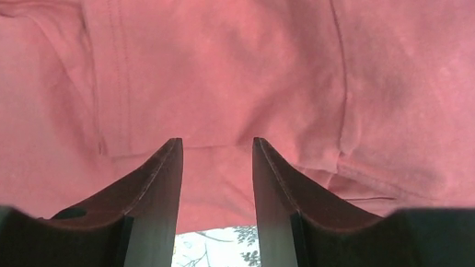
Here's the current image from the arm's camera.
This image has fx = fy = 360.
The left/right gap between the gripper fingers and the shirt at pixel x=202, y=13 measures 0.011 m left.
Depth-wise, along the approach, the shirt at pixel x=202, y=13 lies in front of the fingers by 0.114 m.
